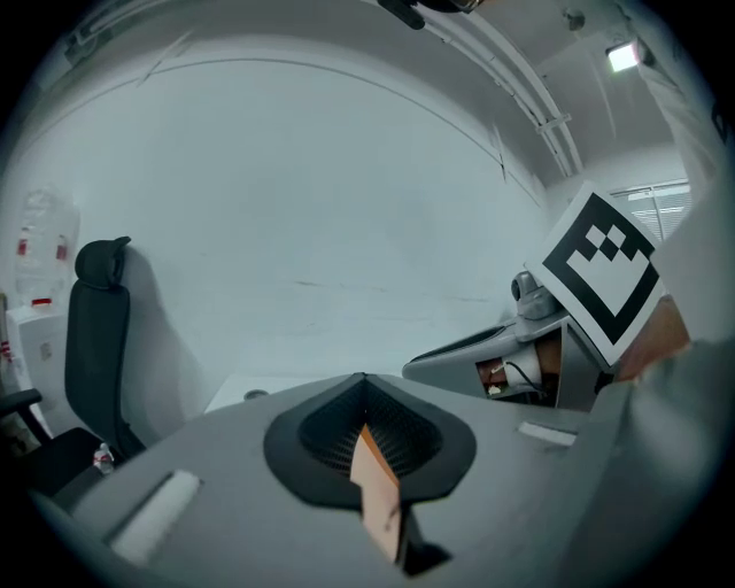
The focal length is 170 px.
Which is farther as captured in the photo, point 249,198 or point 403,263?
point 403,263

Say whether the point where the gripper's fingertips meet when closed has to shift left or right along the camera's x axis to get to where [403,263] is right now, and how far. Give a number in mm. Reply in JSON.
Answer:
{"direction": "right", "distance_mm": 133}

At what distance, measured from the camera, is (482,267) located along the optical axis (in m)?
0.828

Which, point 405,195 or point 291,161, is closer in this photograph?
point 291,161

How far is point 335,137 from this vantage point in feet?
1.741

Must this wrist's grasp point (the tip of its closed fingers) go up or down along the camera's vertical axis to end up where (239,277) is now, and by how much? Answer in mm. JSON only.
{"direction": "up", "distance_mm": 91}

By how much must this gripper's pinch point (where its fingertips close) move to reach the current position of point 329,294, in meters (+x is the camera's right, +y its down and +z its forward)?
(-0.128, -0.039, 0.437)

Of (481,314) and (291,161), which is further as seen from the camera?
(481,314)

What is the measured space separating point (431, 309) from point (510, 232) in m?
0.910

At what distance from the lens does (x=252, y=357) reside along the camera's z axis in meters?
0.459

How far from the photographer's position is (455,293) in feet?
2.452

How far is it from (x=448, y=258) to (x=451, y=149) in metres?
0.662

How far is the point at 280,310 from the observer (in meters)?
0.493

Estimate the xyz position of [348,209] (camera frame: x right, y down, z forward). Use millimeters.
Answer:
(-61, -277, 562)

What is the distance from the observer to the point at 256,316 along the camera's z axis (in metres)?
0.466

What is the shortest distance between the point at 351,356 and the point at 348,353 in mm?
19

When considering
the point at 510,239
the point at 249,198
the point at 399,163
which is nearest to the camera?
the point at 249,198

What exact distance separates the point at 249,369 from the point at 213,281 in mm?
289

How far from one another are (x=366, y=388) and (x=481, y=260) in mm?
980

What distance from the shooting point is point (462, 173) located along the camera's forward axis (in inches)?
30.75

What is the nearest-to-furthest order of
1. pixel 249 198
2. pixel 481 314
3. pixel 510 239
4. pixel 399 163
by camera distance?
pixel 249 198
pixel 399 163
pixel 481 314
pixel 510 239

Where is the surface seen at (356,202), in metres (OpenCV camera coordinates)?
(-0.034, -0.308, 0.571)

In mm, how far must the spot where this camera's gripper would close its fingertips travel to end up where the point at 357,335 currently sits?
486

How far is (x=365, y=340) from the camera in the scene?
594mm

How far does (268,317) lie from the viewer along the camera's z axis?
0.479m

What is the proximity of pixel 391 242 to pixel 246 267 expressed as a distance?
19.29 inches

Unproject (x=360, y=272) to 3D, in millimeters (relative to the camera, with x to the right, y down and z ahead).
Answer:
(-22, -59, 583)
